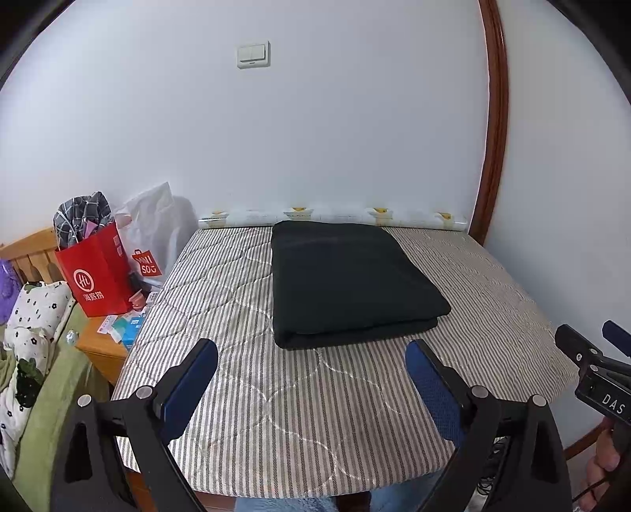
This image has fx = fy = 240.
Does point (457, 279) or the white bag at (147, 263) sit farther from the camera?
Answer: the white bag at (147, 263)
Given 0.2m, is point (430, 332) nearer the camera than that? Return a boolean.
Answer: false
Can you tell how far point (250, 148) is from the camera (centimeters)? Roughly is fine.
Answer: 60cm
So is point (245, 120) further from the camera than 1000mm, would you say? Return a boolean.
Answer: false
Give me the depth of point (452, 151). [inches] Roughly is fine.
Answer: 24in
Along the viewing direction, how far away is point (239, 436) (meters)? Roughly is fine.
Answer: 0.23m
